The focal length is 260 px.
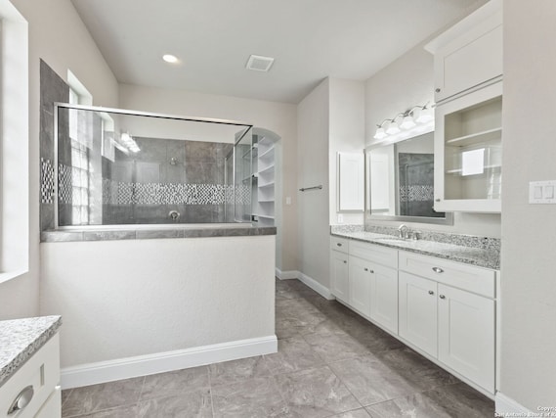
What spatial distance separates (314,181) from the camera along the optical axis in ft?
12.1

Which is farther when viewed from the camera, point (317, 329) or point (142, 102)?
point (142, 102)

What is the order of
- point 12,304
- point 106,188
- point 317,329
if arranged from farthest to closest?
point 317,329
point 106,188
point 12,304

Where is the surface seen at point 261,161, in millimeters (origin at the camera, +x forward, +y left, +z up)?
(5535, 369, 1027)

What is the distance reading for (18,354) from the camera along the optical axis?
63 centimetres

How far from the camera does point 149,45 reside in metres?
2.61

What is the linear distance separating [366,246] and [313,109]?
2161 millimetres

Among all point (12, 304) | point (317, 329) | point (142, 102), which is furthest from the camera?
point (142, 102)

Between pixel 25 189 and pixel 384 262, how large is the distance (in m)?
2.65

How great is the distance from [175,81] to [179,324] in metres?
3.05

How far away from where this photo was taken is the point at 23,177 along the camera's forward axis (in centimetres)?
145

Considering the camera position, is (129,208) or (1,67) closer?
(1,67)

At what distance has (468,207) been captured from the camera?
195 cm

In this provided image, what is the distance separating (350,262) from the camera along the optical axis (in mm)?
2857

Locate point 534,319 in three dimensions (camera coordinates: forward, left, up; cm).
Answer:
(137, -129, -56)

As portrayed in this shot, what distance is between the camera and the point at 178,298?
1.82 metres

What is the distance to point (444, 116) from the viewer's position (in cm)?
213

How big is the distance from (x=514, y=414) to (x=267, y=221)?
4353 mm

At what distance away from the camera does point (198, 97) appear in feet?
12.3

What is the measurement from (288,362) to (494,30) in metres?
2.68

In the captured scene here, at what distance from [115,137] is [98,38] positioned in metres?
1.21

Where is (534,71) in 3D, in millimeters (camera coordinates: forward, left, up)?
(1392, -1313, 701)

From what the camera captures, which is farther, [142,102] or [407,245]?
[142,102]
